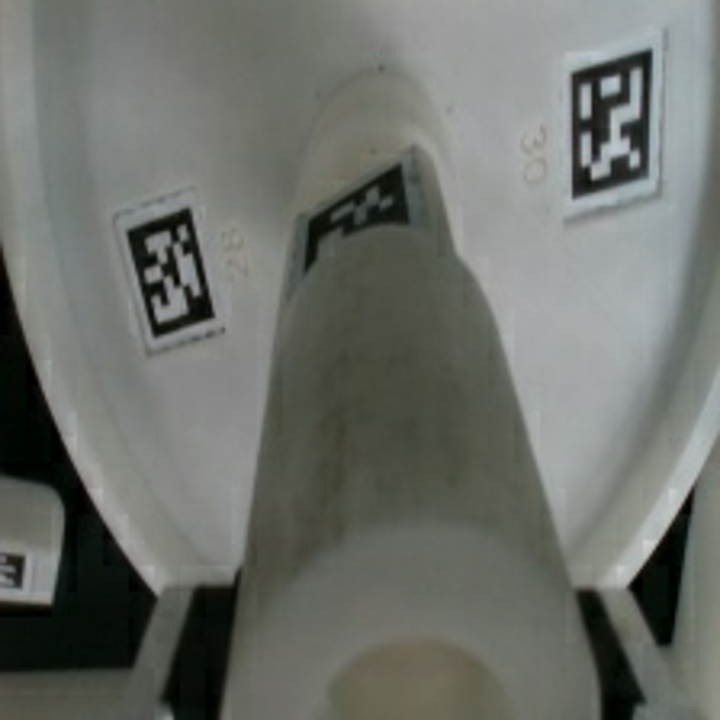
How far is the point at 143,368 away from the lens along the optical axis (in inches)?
6.29

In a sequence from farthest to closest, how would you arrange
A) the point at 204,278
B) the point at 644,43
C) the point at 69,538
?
the point at 69,538 > the point at 204,278 > the point at 644,43

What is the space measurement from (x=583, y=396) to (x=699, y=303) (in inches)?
1.33

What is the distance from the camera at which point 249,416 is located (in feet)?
0.54

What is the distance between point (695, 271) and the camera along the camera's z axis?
142 millimetres

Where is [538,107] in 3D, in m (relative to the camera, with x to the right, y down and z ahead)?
(0.045, -0.036, 0.134)

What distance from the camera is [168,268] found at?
0.15m

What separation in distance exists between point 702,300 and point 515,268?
0.05 metres

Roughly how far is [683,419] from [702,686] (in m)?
0.06

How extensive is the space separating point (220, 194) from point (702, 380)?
0.14m

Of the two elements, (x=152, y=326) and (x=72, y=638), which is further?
(x=72, y=638)

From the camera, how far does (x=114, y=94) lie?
0.453ft

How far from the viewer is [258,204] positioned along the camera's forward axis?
14.4 centimetres

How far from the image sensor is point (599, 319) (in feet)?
0.49

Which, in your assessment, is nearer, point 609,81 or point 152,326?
point 609,81

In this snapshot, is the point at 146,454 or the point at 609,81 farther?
the point at 146,454

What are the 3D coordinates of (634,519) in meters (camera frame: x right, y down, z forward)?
(0.083, 0.029, 0.157)

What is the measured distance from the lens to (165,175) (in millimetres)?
143

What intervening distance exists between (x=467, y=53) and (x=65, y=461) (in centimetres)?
14.9

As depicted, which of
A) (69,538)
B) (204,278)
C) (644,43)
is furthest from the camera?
(69,538)

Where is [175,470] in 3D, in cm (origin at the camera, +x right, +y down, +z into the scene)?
(-6.3, 2.2, 16.9)

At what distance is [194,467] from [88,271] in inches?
1.84

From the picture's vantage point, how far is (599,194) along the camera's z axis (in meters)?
0.14
